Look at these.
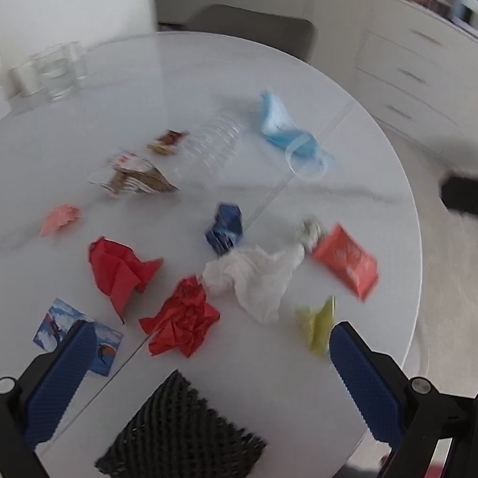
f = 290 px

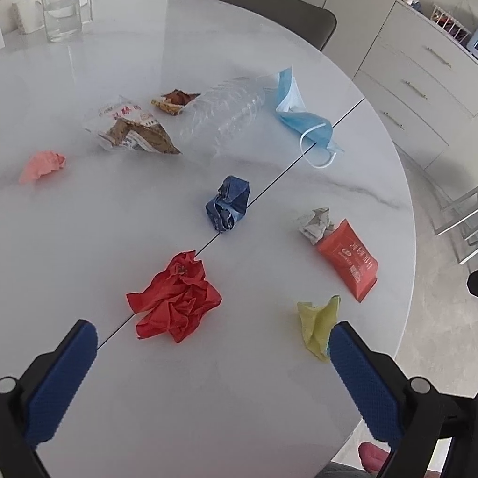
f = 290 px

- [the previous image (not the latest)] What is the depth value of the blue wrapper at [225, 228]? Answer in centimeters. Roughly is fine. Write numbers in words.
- Thirty-two centimetres.
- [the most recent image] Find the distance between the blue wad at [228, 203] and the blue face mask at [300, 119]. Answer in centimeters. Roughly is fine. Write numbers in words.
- Eighteen centimetres.
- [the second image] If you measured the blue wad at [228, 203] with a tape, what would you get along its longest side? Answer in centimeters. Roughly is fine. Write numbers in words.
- Six centimetres.
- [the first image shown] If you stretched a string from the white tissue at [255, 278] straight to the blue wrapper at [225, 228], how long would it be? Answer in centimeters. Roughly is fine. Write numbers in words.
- Seven centimetres.
